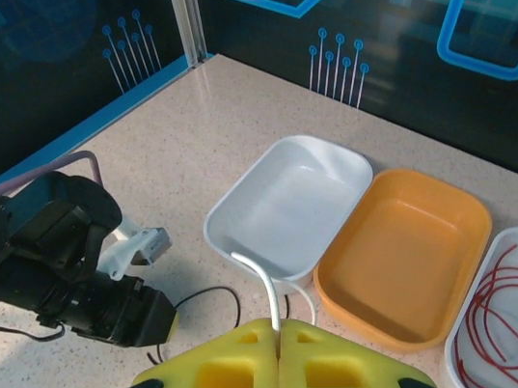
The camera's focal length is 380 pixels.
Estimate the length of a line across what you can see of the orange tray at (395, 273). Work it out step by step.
True size ≈ 16.2 cm
Edge pixels: (343, 228), (466, 290)
Size in the image = √((466 - 343)² + (290 - 228)²) = 138 px
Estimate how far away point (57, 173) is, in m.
0.295
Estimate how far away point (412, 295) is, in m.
0.487
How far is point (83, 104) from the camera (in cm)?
75.0
